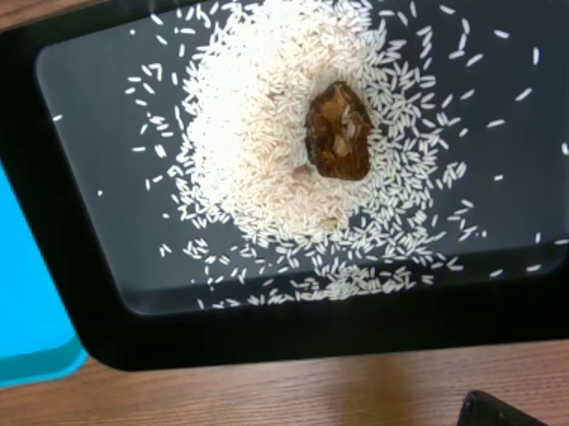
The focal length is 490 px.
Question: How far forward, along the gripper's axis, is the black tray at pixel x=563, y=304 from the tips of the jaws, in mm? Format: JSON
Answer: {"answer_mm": 135}

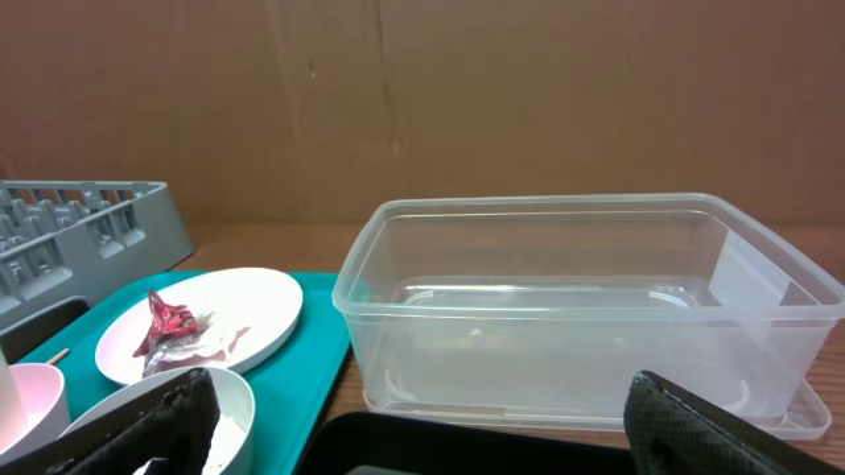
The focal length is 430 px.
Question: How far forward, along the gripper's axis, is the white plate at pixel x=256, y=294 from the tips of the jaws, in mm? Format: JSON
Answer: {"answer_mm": 329}

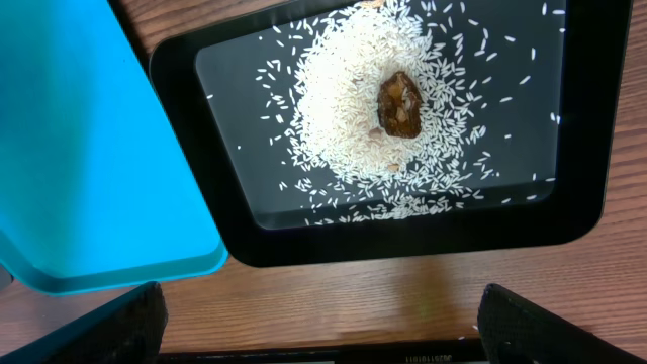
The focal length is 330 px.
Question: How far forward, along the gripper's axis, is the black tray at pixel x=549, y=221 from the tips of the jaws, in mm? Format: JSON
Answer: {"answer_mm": 136}

